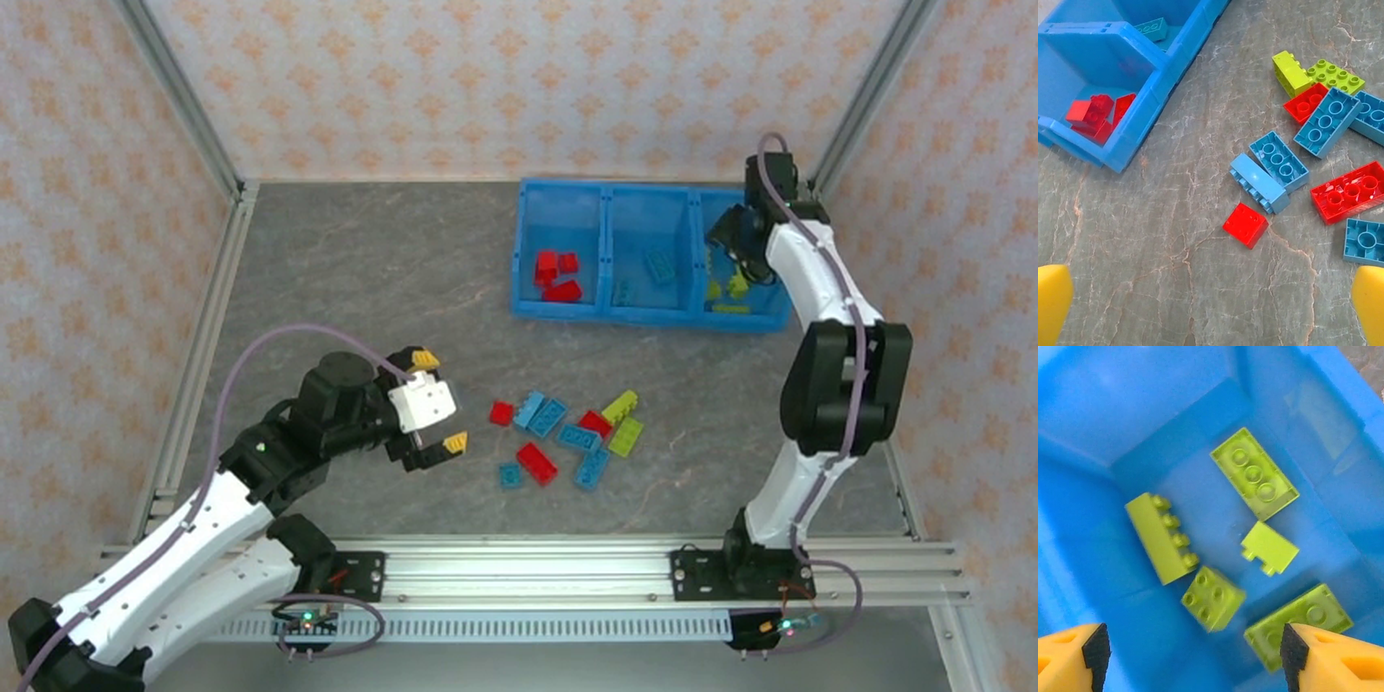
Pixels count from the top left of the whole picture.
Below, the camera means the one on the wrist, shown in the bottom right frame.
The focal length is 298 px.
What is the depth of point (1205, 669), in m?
0.192
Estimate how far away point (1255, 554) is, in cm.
18.9
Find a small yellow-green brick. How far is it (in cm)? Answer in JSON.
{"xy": [1212, 597], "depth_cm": 20.5}
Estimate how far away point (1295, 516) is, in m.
0.214
